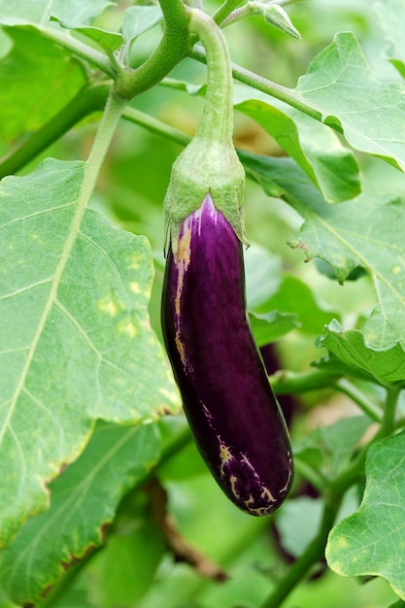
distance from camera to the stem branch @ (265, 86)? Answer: About 77.1cm from the camera.
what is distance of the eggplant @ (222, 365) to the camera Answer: It's about 70.6cm away.
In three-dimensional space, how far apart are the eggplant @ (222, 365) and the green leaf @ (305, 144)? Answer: I get 22.7cm.
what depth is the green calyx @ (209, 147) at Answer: That's 71.8cm.
